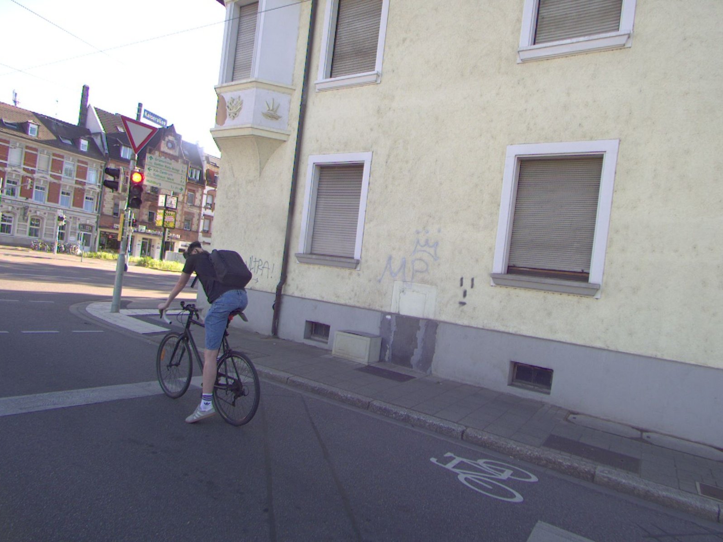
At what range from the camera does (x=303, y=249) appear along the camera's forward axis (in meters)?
8.96

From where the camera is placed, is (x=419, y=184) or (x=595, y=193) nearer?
(x=595, y=193)

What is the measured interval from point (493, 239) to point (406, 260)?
1.52 meters

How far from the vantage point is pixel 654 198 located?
561 cm

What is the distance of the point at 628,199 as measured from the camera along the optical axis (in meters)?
5.81

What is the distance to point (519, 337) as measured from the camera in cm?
638

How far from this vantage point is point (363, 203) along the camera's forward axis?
819 cm

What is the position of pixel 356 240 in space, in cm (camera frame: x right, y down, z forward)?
(-8, -55, 836)

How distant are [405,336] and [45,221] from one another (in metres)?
57.7

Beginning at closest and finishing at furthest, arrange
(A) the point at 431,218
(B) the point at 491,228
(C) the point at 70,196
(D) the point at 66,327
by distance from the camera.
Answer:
(B) the point at 491,228
(A) the point at 431,218
(D) the point at 66,327
(C) the point at 70,196

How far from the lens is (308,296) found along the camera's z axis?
28.9 feet

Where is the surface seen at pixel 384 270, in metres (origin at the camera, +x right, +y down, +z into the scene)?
(0.42, 0.00, 7.88)

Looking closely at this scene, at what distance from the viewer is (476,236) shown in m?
6.95

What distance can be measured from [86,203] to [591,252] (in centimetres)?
6378

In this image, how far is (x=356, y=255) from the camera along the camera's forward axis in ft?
26.8

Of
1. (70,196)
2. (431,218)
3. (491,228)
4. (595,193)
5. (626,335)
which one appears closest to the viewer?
(626,335)

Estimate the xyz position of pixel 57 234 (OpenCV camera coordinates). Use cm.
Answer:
(-3716, -425, 5703)

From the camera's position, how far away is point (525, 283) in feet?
20.8

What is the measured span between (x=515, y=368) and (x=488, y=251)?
176 cm

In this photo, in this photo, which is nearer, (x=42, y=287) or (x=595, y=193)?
(x=595, y=193)

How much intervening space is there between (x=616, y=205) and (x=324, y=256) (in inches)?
201

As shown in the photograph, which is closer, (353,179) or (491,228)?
(491,228)

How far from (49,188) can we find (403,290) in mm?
57736
